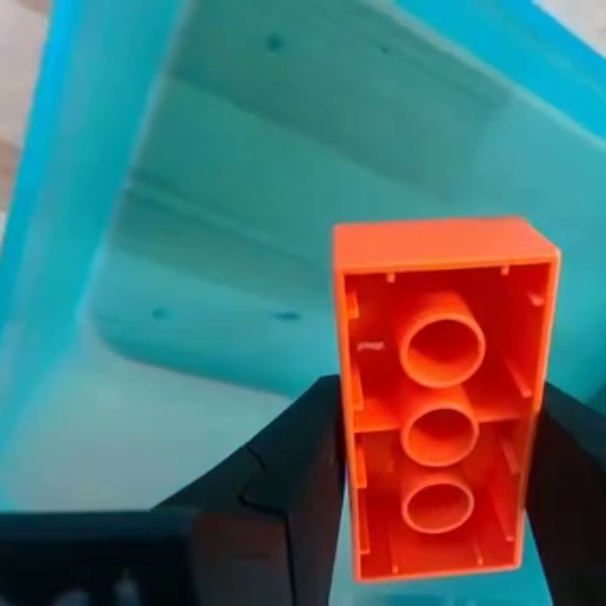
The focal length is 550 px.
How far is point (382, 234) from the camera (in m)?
0.092
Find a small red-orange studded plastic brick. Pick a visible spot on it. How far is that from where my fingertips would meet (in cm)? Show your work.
Where the fingertips would meet: at (430, 396), depth ≈ 10.9 cm
Small red-orange studded plastic brick: at (441, 396), depth ≈ 8.9 cm
Ahead = object depth − fingertip depth = 8.9 − 10.9 = -2.0 cm
Right of the fingertips ≈ 0.0 cm
Down from the fingertips ≈ -0.3 cm
Total distance = √(ahead² + right² + down²) = √((-2.0)² + 0.0² + (-0.3)²) = 2.0 cm
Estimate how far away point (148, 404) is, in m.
0.162
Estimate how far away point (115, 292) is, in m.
0.138
